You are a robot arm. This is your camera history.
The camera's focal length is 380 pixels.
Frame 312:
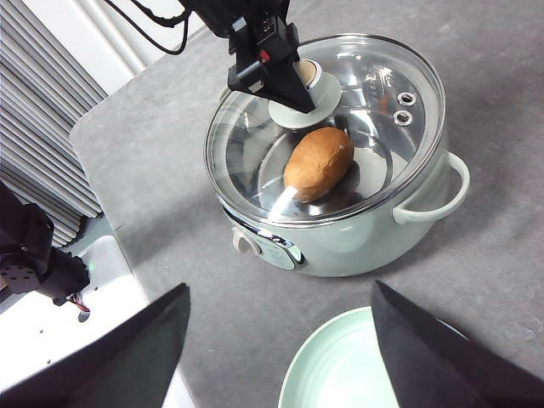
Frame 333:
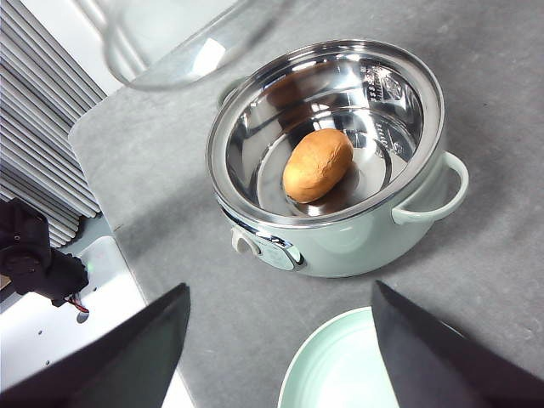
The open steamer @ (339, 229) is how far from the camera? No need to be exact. 1 foot.
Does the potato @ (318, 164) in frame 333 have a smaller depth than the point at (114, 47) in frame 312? Yes.
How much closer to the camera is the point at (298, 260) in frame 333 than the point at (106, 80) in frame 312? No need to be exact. 4 feet.
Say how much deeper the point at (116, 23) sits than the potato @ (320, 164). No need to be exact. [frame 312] 3 feet.
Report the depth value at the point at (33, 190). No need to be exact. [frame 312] 5 feet.
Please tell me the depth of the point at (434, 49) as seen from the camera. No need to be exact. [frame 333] 2 feet.
